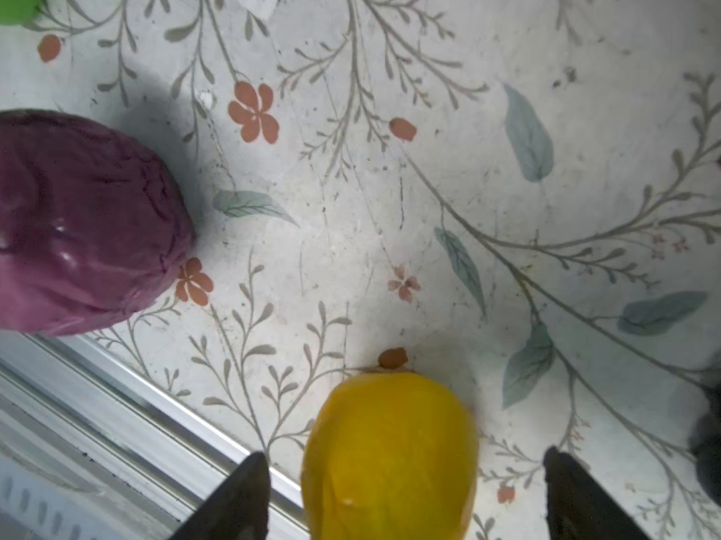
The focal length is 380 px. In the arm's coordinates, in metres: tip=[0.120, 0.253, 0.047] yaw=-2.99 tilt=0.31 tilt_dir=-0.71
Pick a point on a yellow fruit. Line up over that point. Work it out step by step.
Yellow fruit: at (392, 480)
Where the gripper would land: (415, 476)
Offset right in the picture ≈ -0.005 m
Offset up in the picture ≈ 0.003 m
Picture right, in the arm's axes = (cos(yaw), sin(yaw)) = (cos(-2.99), sin(-2.99)) = (-0.989, -0.151)
Picture up, in the arm's axes = (-sin(yaw), cos(yaw)) = (0.151, -0.989)
Move = offset right × picture right + offset up × picture up = -0.005 × (-0.989, -0.151) + 0.003 × (0.151, -0.989) = (0.005, -0.002) m
New position = tip + move = (0.120, 0.253) + (0.005, -0.002) = (0.125, 0.251) m
Distance to move = √(0.005² + (-0.002)²) = 0.005 m
Already lined up (within 0.02 m)? 0.005 < 0.02, so yes
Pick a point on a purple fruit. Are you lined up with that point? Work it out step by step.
Purple fruit: at (56, 220)
Where the gripper would land: (415, 476)
Offset right in the picture ≈ -0.089 m
Offset up in the picture ≈ 0.058 m
Picture right, in the arm's axes = (cos(yaw), sin(yaw)) = (cos(-2.99), sin(-2.99)) = (-0.989, -0.151)
Picture up, in the arm's axes = (-sin(yaw), cos(yaw)) = (0.151, -0.989)
Move = offset right × picture right + offset up × picture up = -0.089 × (-0.989, -0.151) + 0.058 × (0.151, -0.989) = (0.097, -0.044) m
New position = tip + move = (0.120, 0.253) + (0.097, -0.044) = (0.217, 0.209) m
Distance to move = √(0.097² + (-0.044)²) = 0.107 m
Lined up (within 0.02 m)? 0.107 ≥ 0.02, so no
